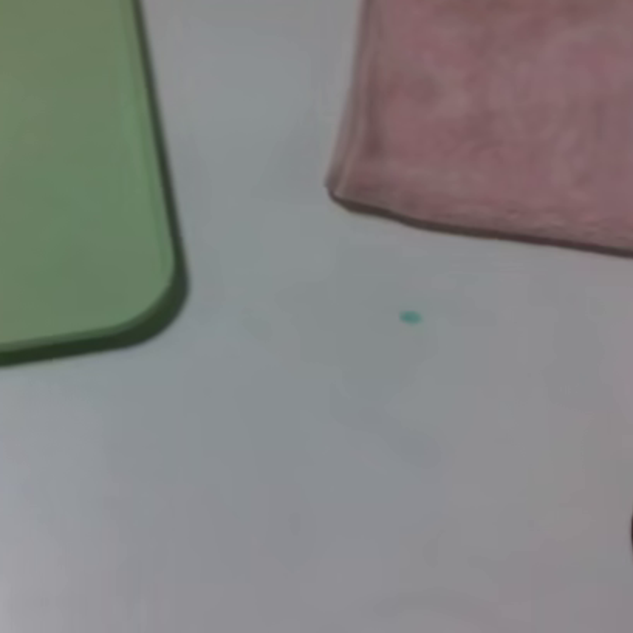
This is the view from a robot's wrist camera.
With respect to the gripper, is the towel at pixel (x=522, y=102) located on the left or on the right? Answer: Right, that's it.
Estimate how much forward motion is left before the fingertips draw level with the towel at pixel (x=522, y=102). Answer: 0.349 m forward.
